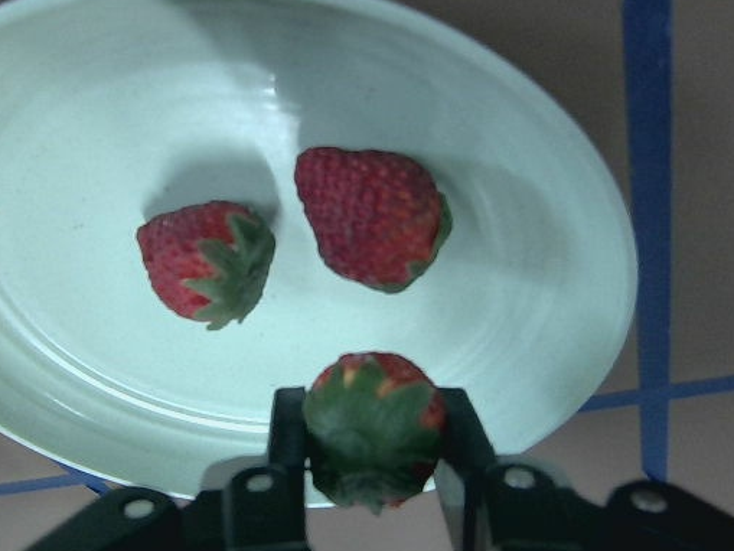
> The mint-green plate @ (12, 131) is the target. How far do I shift sideways and vertically to align?
left by 8.2 centimetres, then up by 6.7 centimetres
